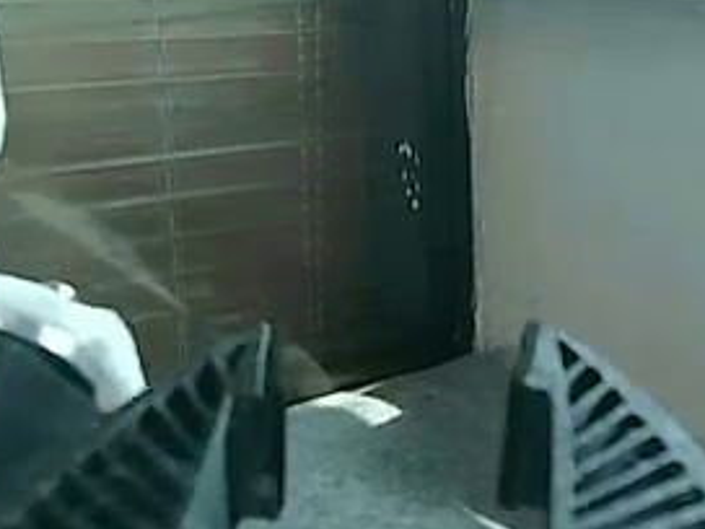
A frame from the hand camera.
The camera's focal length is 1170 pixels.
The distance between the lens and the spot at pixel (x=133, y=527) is 3.9 inches.
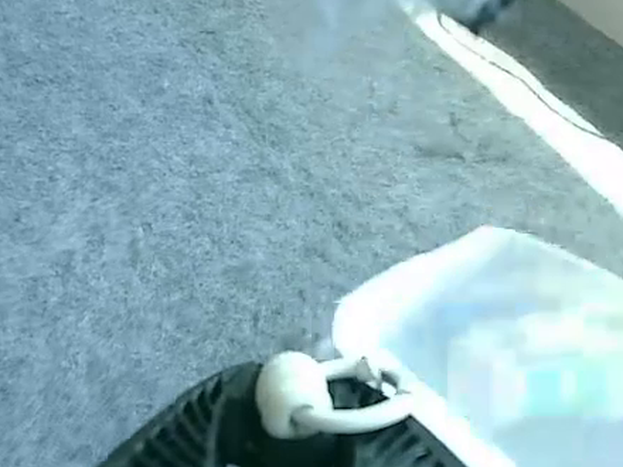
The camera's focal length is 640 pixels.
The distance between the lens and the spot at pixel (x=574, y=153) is 15.7 inches.
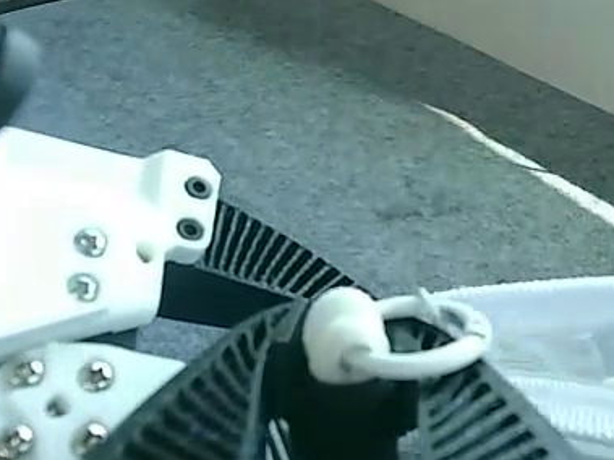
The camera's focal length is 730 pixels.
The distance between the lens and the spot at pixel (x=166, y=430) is 3.8 inches.
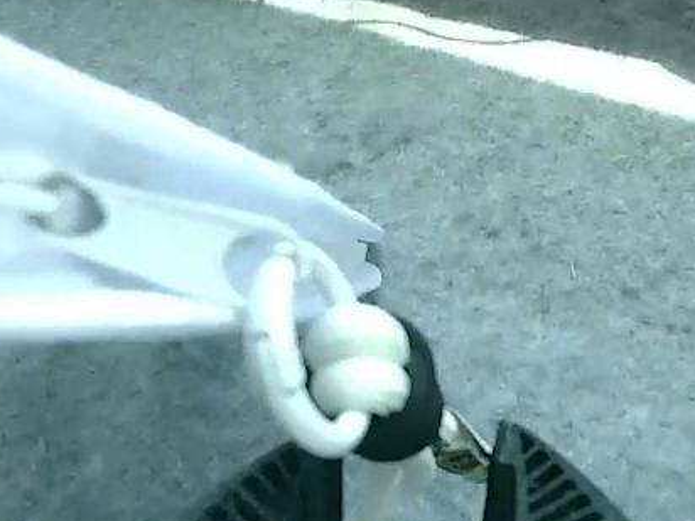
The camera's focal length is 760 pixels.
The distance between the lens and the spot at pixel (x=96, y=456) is 9.4 inches.
